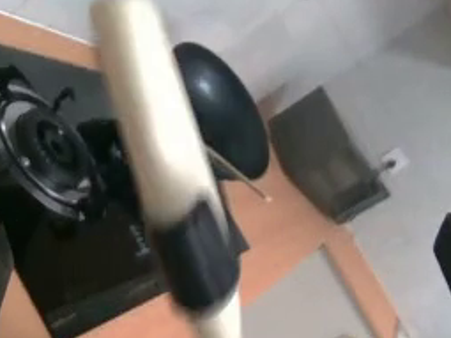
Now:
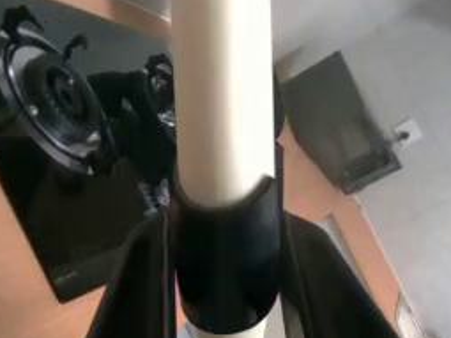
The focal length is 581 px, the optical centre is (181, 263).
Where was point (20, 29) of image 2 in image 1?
[10, 86]
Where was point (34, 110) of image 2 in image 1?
[26, 161]
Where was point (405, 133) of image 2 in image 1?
[392, 162]
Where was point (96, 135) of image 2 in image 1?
[86, 181]
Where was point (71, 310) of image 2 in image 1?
out of view
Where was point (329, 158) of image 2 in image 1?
[319, 189]
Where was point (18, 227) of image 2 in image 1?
[14, 274]
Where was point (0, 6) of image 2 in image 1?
out of view
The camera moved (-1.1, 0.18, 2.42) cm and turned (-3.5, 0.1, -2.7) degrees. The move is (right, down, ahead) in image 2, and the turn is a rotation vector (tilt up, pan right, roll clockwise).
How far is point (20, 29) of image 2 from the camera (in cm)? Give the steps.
Same point in image 1: (10, 86)
Lens distortion: small
Corrected for the turn = (10, 86) rotated by (3.5, -0.1, 2.7) degrees = (15, 38)
Parallax in y = 38 - 29 = 9 px, too small to triangulate
Estimated depth ≈ 67.8 cm
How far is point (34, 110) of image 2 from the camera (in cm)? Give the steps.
Same point in image 1: (26, 161)
Lens distortion: small
Corrected for the turn = (26, 161) rotated by (3.5, -0.1, 2.7) degrees = (29, 117)
Parallax in y = 117 - 110 = 7 px, too small to triangulate
Estimated depth ≈ 65.7 cm
